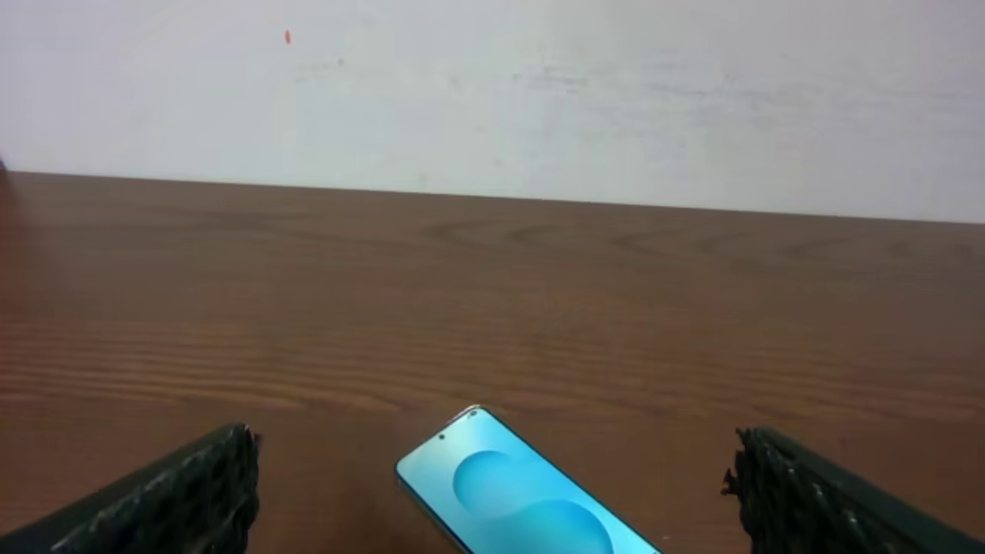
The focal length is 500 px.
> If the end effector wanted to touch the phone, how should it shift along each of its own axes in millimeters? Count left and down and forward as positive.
-9, +148, +108
